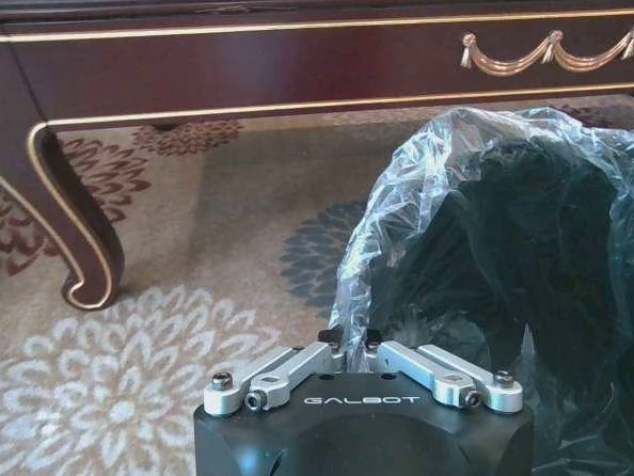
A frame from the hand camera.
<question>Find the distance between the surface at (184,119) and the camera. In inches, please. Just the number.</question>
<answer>20.6</answer>
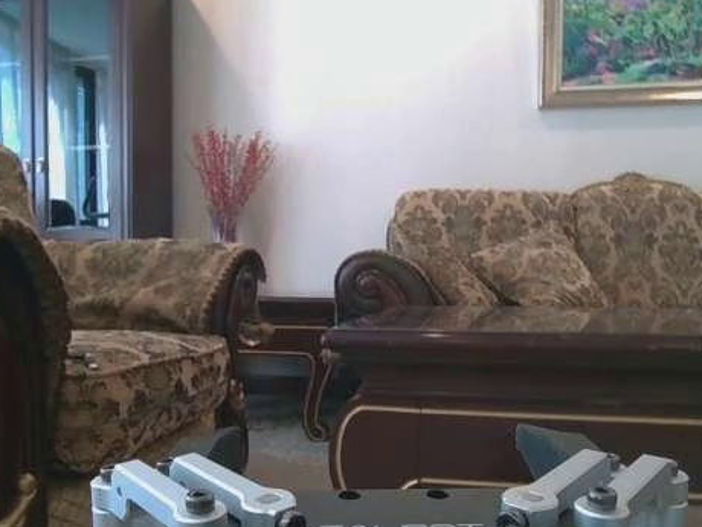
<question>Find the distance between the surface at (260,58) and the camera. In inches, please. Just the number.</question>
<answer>113.7</answer>
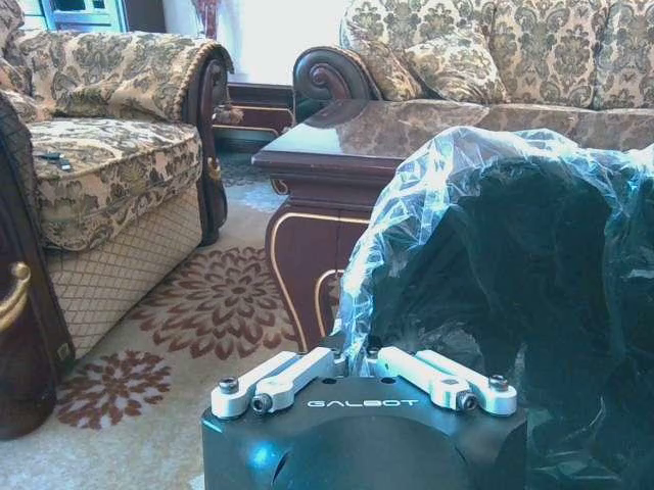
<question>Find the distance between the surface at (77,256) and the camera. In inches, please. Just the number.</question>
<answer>30.3</answer>
